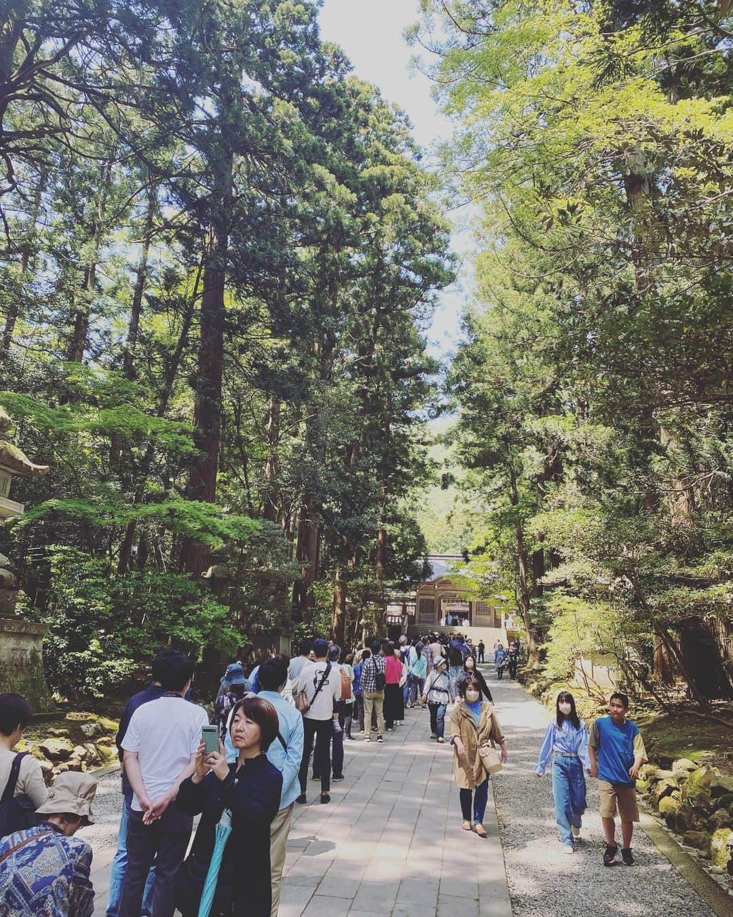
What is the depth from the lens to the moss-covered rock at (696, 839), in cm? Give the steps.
Edges: (683, 840), (711, 840)
Actual size parallel to the image plane ≈ 25.5 cm
Size in pixels = 711 - 683 = 28 px
Focal length ≈ 610 px
Distance from the camera = focal length * actual size / size in pixels = 610 * 25.5 / 28 = 555.5 cm
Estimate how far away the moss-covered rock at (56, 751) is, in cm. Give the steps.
Edges: (39, 746), (74, 746)
Actual size parallel to the image plane ≈ 39.6 cm
Size in pixels = 74 - 39 = 35 px
Distance from the camera = focal length * actual size / size in pixels = 610 * 39.6 / 35 = 690.2 cm
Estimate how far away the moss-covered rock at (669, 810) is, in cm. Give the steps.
Edges: (671, 795), (668, 827)
Actual size parallel to the image plane ≈ 33.7 cm
Size in pixels = sqrt((671 - 668)^2 + (827 - 795)^2) = 32 px
Distance from the camera = focal length * actual size / size in pixels = 610 * 33.7 / 32 = 642.4 cm
